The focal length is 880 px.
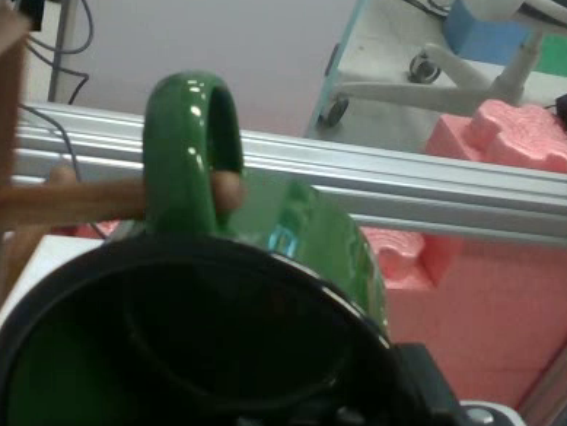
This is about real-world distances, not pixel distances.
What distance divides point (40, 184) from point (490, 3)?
1.454 meters

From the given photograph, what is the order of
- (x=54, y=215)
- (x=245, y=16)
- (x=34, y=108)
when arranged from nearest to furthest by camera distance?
1. (x=54, y=215)
2. (x=34, y=108)
3. (x=245, y=16)

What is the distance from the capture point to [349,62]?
2283mm

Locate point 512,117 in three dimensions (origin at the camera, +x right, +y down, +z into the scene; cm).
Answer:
(27.5, -11.5, 108.4)

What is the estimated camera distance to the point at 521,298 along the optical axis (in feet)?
3.834

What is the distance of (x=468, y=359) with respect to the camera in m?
1.236

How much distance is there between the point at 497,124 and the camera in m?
1.061

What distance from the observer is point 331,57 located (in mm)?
1050

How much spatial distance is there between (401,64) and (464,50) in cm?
27.3

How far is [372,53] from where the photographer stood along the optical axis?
2.359m

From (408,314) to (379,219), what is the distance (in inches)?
11.10

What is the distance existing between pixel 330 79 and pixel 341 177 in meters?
0.263

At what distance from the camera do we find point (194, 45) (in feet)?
3.286

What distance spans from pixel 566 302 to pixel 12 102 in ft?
3.648

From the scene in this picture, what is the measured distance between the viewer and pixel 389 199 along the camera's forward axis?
2.856 feet

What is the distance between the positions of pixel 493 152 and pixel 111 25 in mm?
461

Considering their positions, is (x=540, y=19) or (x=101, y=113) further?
(x=540, y=19)

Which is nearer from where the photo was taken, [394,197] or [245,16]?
[394,197]

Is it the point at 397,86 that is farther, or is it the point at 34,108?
the point at 397,86

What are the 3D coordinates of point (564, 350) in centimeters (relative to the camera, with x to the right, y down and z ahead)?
(39.4, 19.5, 126.6)

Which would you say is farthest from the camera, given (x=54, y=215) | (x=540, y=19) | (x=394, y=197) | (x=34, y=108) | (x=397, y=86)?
(x=397, y=86)

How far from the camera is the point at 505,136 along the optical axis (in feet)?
3.413

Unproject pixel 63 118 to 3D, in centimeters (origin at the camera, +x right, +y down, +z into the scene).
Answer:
(-19.8, -8.5, 78.6)
